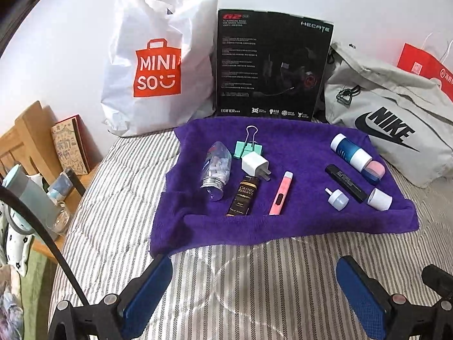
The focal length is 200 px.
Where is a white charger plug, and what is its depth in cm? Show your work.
Position in the image: (255, 165)
Opposite edges: (250, 176), (263, 157)
Apparent size = √((263 - 250)² + (176 - 157)²) = 23 px
True size ≈ 3.2 cm
Depth = focal length · true size / apparent size = 200 · 3.2 / 23 = 27.8 cm
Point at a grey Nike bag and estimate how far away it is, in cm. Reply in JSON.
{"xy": [396, 121], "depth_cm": 28.5}
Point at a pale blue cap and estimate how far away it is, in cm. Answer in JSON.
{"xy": [336, 199], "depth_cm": 24.9}
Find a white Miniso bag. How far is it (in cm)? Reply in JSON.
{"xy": [154, 63], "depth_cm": 22.8}
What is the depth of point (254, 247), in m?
0.23
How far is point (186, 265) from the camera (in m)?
0.20
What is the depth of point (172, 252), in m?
0.21
